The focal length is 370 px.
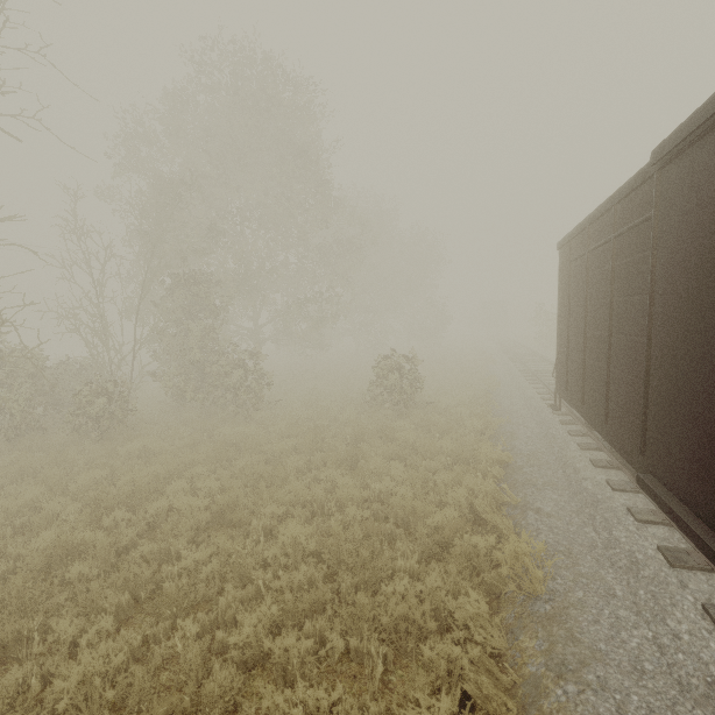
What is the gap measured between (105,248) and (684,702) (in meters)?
17.0

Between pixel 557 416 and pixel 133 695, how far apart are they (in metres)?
11.3

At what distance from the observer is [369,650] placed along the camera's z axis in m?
4.10

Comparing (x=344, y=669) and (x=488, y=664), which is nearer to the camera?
(x=488, y=664)

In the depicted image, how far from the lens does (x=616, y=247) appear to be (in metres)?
5.38

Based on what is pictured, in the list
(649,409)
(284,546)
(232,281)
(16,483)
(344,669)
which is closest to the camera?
(344,669)

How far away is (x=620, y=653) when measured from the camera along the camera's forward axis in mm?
3556

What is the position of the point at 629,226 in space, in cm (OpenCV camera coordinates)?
(349, -168, 483)

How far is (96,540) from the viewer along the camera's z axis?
6.00m

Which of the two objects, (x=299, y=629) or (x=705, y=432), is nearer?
(x=705, y=432)

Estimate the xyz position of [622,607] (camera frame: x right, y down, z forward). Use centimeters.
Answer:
(295, 279, 412)

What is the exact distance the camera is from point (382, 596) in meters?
4.58

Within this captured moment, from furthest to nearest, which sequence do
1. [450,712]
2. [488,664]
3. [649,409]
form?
1. [649,409]
2. [488,664]
3. [450,712]

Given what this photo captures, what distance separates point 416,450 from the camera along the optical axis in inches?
398

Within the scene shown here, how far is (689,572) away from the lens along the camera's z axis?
4.42 m

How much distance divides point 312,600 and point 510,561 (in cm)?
247

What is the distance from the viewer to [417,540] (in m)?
5.96

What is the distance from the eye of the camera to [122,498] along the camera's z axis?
7278mm

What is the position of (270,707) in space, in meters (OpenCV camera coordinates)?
(-0.79, 3.19, 3.34)

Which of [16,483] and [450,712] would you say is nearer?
[450,712]

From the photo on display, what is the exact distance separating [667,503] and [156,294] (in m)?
21.8

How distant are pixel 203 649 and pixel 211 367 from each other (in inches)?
447
